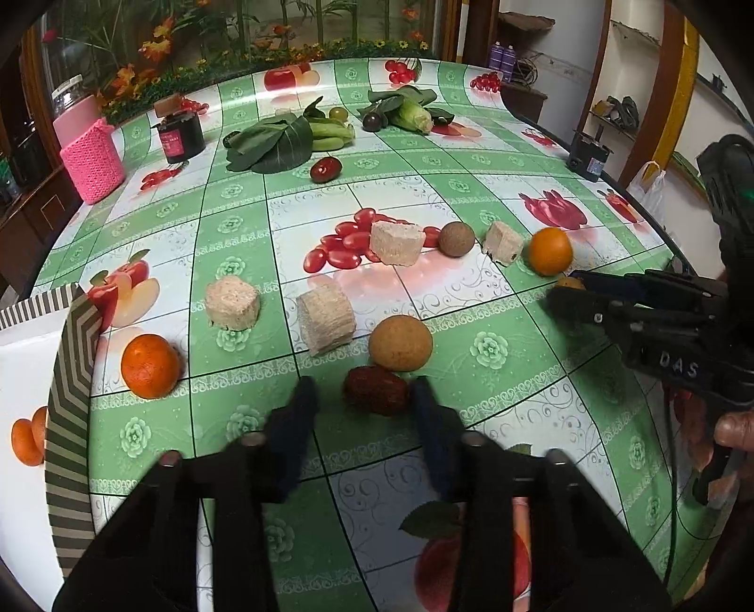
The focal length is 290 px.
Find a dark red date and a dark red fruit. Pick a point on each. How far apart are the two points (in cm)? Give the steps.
Dark red date: pixel (375, 390), depth ≈ 11.4 cm
Dark red fruit: pixel (325, 168), depth ≈ 21.8 cm
Difference across the image ≈ 15.2 cm
Depth difference = 21.8 - 11.4 = 10.4 cm
Distance = √(difference across the image² + depth difference²) = √(15.2² + 10.4²) = 18.4 cm
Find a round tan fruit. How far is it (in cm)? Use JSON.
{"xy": [400, 342], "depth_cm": 11.9}
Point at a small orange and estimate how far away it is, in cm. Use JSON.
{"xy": [150, 360], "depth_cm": 10.7}
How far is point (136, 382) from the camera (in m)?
0.102
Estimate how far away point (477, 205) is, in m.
0.218
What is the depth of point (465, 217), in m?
0.206
